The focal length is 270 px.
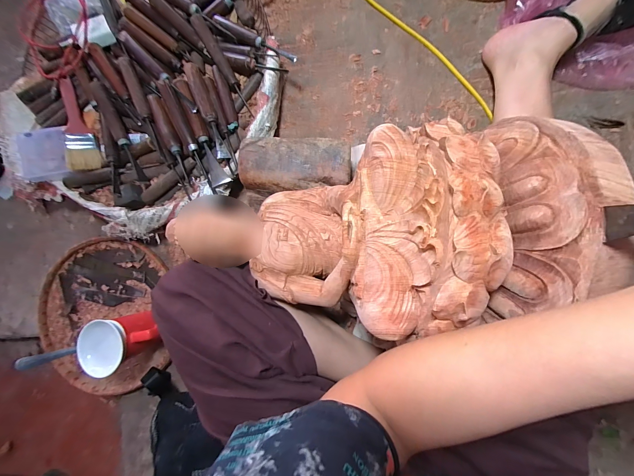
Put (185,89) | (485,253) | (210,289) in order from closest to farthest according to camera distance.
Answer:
(485,253), (210,289), (185,89)

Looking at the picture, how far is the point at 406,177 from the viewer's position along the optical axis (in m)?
0.27

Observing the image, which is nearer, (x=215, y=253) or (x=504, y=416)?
(x=504, y=416)

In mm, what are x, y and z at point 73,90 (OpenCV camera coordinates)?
(-464, -281, 510)

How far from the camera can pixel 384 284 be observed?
236 millimetres

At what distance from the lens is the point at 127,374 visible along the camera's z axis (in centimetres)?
54.4

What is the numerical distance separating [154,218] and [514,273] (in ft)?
1.67

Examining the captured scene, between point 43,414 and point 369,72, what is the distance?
1.09 m

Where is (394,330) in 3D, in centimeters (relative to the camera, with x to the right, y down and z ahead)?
(6.6, 7.8, 22.8)

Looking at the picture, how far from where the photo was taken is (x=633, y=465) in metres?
0.40

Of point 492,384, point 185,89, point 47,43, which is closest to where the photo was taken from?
point 492,384

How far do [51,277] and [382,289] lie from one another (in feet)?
2.38

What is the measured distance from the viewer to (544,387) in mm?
144

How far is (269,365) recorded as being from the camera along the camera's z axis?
32.1 centimetres

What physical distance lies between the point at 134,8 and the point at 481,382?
0.71 m

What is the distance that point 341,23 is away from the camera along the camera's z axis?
486mm

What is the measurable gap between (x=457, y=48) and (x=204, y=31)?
426mm

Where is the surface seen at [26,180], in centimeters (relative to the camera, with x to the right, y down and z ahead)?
(-56.1, -11.2, 51.7)

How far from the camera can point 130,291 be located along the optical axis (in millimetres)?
553

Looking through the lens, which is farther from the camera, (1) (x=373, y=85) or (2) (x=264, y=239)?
(1) (x=373, y=85)

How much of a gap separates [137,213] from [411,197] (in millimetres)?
454

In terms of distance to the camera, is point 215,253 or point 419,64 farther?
point 419,64

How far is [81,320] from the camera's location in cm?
58.2
